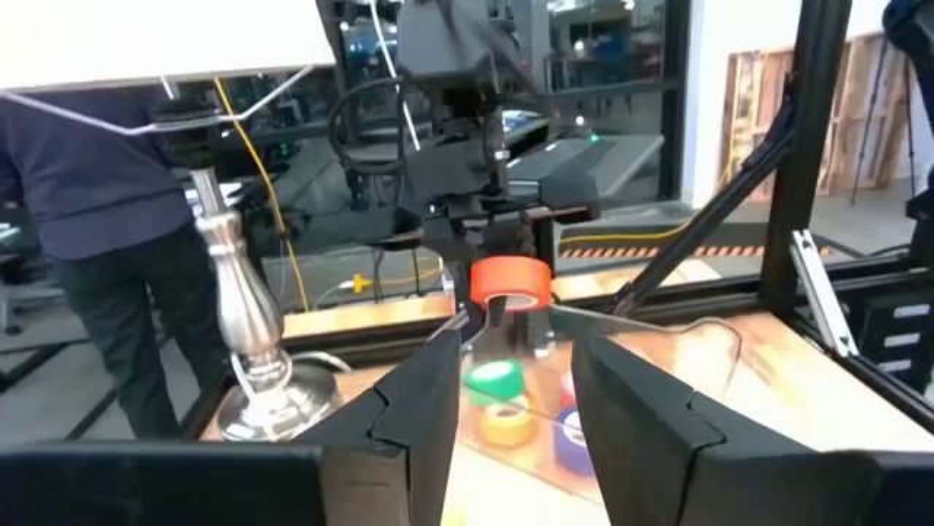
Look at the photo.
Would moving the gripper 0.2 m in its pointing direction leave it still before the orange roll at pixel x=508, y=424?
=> yes
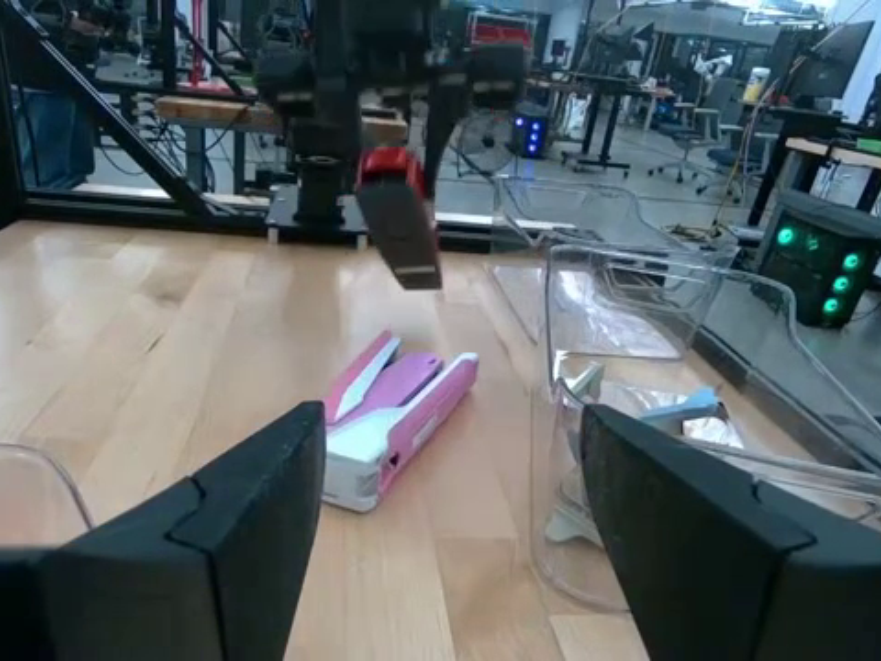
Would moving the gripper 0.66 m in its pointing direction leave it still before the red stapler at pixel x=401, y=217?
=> no
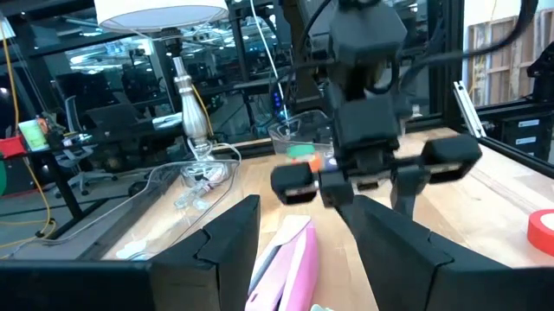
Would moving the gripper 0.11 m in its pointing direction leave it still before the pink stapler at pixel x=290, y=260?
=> yes
